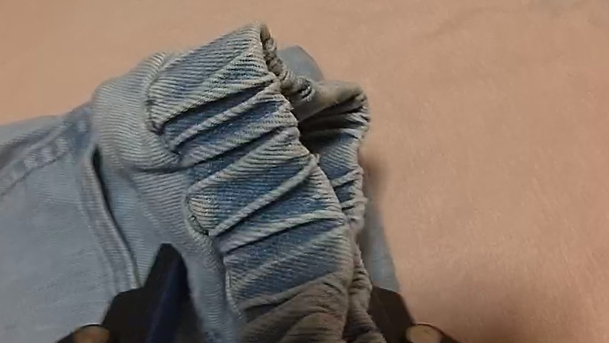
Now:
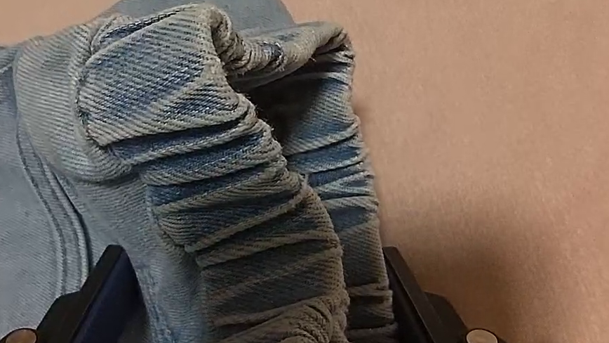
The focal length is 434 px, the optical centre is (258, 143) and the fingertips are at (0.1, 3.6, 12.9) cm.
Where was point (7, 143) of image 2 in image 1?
[69, 187]
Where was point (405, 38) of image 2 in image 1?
[437, 123]
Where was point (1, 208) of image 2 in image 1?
[59, 250]
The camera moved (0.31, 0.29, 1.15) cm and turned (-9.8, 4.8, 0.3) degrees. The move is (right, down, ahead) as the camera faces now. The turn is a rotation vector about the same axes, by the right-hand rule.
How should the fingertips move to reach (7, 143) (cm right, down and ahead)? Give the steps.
Match in image 1: (69, 187)
Lens distortion: too large to triangulate
Depth ~ 13.5 cm
Right of the camera ~ -8.9 cm
Down from the camera ~ 0.0 cm
Offset = (right, down, depth) - fingertips = (-8.9, 0.0, 13.5) - (0.1, 3.6, 12.9) = (-9.0, -3.6, 0.6) cm
Would the fingertips close on that exact spot? no
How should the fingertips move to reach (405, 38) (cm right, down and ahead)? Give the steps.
Match in image 1: (437, 123)
Lens distortion: too large to triangulate
Depth ~ 14.0 cm
Right of the camera ~ 5.0 cm
Down from the camera ~ -3.6 cm
Offset = (right, down, depth) - fingertips = (5.0, -3.6, 14.0) - (0.1, 3.6, 12.9) = (4.9, -7.2, 1.1) cm
Would the fingertips close on that exact spot? no
